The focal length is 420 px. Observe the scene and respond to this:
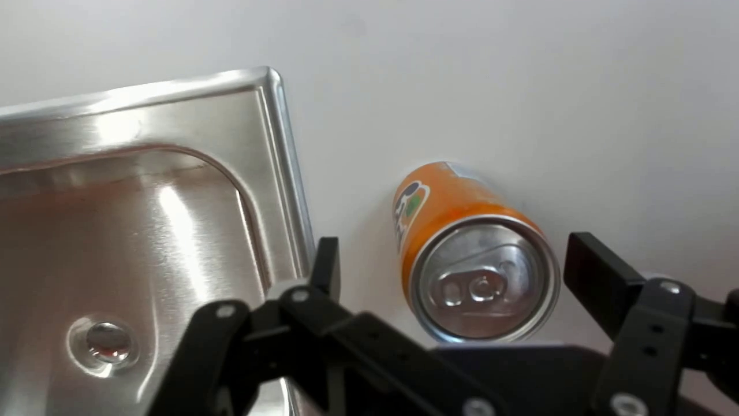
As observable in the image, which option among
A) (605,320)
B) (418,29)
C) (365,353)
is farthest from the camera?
(418,29)

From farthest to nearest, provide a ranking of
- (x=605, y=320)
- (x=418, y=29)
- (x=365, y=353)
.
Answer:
1. (x=418, y=29)
2. (x=605, y=320)
3. (x=365, y=353)

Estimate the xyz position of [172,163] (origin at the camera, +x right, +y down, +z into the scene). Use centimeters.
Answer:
(-11.9, -2.7, 25.3)

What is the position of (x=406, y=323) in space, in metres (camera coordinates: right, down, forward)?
(0.022, 0.076, 0.283)

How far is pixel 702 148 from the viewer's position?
25.2 centimetres

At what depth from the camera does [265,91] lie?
0.778 feet

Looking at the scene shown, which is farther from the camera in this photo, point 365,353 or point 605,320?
point 605,320

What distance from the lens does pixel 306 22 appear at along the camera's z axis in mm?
234

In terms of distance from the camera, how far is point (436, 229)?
0.163 meters

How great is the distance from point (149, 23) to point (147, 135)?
0.202 feet

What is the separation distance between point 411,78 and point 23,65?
220 mm

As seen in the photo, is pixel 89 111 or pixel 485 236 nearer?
pixel 485 236

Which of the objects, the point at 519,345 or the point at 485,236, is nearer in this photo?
the point at 519,345

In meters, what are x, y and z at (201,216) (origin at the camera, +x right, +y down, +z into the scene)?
(-0.106, 0.004, 0.260)

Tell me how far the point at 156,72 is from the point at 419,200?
16.7 centimetres

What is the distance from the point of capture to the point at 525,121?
0.813ft

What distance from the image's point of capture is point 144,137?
243 millimetres

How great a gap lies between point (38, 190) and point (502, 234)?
0.884ft

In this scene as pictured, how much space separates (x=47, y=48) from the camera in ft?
0.781

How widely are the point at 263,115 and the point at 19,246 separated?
17.8 cm

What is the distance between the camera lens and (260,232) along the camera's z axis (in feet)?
0.842

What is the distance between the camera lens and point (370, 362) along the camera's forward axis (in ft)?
0.276

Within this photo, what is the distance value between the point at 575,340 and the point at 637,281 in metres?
0.180
